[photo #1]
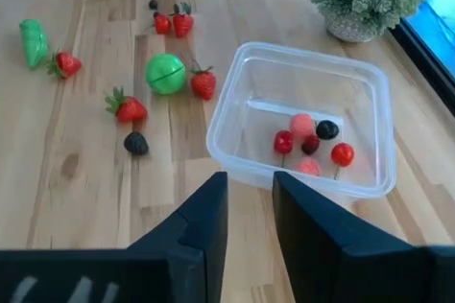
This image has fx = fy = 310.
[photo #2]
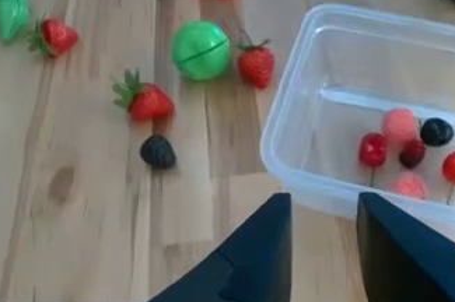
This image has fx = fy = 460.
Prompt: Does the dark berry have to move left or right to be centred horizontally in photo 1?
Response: Right.

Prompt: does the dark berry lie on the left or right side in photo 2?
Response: Left.

